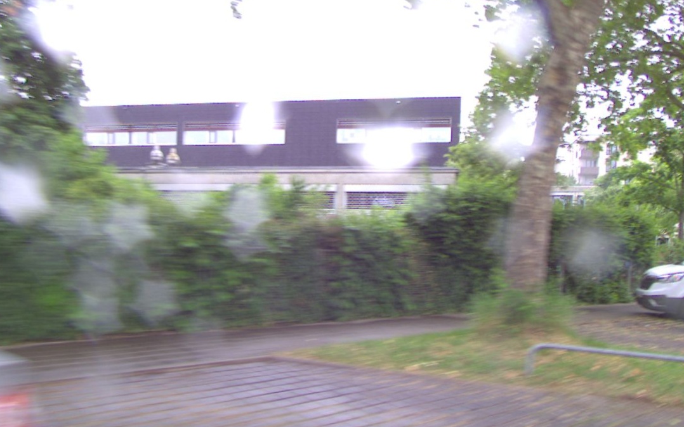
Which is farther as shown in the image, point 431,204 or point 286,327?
point 431,204

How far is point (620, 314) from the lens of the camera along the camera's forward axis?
14.8 metres

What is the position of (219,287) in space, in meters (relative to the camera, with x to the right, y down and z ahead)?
(-1.89, 1.10, 9.59)

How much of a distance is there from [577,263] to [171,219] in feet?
40.5

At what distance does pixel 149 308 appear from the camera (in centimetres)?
891

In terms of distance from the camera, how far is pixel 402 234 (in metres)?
13.3

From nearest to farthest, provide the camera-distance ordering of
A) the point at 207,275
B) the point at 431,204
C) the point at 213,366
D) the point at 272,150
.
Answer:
the point at 213,366 < the point at 207,275 < the point at 431,204 < the point at 272,150

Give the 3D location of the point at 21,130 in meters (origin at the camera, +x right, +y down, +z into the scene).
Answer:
(-9.21, -2.32, 17.83)

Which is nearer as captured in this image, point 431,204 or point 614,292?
point 431,204

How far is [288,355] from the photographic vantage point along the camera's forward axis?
7.54 m

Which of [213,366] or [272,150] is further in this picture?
[272,150]

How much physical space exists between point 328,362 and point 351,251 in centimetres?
450

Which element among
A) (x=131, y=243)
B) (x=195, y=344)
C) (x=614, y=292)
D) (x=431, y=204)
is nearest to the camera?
(x=195, y=344)

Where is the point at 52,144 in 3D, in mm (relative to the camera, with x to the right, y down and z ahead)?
(-7676, -1754, 16477)

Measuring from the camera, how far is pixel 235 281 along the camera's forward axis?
9615 millimetres

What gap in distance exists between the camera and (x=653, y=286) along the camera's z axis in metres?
15.3

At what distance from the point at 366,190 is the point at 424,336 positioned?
15620 millimetres

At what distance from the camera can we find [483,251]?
1429 centimetres

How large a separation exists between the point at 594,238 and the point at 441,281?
22.1 ft

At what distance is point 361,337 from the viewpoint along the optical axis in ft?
28.9

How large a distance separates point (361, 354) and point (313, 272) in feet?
11.4

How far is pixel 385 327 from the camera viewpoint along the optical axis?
10380 mm

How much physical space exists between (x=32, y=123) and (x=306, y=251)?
10844 millimetres
